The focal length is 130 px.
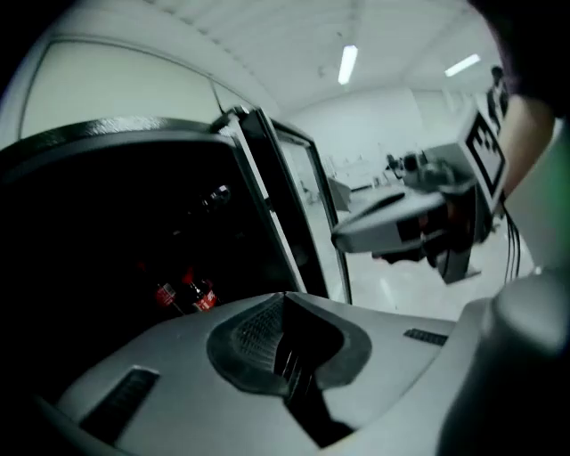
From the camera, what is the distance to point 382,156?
123.52 inches

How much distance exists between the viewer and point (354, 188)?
3.64 metres

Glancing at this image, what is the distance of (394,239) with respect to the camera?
0.272 feet

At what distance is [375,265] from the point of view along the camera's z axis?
1175mm

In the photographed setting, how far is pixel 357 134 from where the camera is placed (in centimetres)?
313.4

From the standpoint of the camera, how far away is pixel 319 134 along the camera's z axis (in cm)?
339.6

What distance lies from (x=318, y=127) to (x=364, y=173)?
1.89 m

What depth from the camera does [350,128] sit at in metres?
3.12

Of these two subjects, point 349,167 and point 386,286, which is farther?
point 349,167

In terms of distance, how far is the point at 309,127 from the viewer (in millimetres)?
3382

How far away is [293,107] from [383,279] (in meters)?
4.60

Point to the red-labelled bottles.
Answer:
[202, 295]

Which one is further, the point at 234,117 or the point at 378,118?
the point at 378,118

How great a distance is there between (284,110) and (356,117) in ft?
6.97

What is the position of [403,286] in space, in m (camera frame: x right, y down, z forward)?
(0.971, 0.483, 0.829)

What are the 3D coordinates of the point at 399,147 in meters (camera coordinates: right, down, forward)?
(3.389, -2.356, 2.898)

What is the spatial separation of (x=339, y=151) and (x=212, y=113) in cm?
345.1
